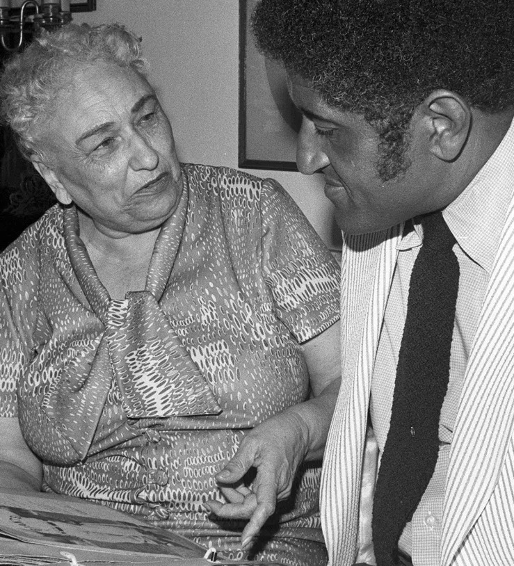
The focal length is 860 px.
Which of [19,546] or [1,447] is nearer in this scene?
[19,546]

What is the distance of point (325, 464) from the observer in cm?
142

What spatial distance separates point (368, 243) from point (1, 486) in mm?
765

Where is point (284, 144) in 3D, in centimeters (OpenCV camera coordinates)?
(9, -45, 274)

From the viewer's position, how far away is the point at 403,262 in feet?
4.54

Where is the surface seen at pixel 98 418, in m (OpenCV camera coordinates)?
(-0.28, 0.24, 1.53)

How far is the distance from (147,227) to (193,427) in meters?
0.38

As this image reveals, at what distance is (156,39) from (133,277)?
5.29 feet

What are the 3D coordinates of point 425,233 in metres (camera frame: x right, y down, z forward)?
(0.26, -0.07, 1.31)

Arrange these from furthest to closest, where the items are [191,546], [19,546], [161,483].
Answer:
1. [161,483]
2. [191,546]
3. [19,546]

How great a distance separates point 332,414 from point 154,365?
0.32 meters

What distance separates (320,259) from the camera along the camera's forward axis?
1.60 m

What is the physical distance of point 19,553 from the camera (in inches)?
35.3

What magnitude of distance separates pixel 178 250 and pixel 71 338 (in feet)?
0.84

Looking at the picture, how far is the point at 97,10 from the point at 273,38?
7.63ft

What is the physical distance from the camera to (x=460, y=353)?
1.27 metres

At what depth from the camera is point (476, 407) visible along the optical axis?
3.59 ft

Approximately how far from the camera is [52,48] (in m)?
1.55

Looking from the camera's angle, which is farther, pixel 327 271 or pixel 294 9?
pixel 327 271

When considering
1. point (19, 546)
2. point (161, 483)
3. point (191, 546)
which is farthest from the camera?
point (161, 483)

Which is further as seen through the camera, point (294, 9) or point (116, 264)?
point (116, 264)

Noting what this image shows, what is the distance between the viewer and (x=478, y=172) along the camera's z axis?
3.67 feet

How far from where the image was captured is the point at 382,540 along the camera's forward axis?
1.33 meters
